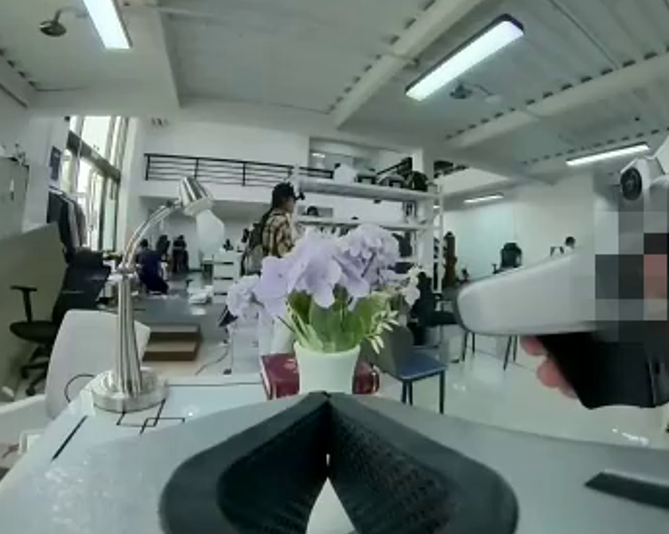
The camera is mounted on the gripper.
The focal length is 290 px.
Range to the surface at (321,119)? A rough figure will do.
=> About 3.4 m.
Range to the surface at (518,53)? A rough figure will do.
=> About 2.0 m.
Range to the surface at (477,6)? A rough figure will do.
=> About 1.6 m.
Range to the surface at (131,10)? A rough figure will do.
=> About 1.5 m.
